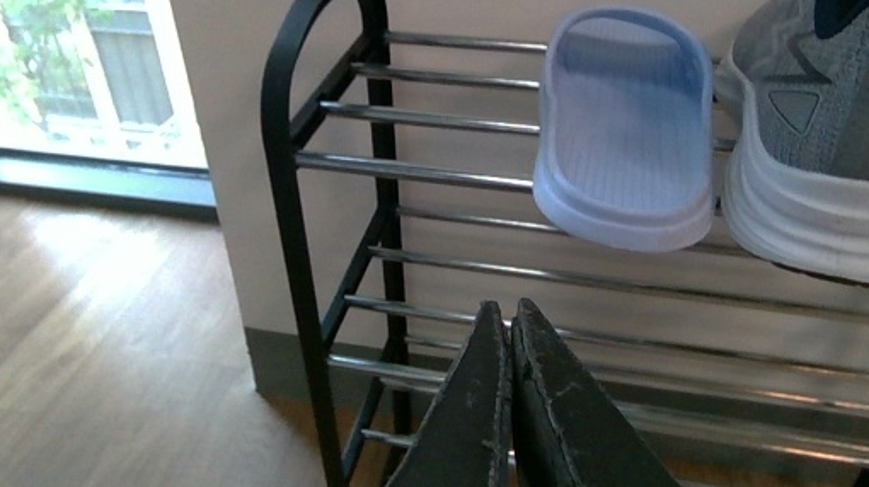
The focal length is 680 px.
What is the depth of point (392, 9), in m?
0.544
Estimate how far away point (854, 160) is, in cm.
25.3
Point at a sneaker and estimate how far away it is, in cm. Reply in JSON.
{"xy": [837, 82], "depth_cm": 25.3}
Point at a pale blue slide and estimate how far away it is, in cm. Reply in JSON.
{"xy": [621, 176], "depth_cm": 31.6}
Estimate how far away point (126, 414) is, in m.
0.859
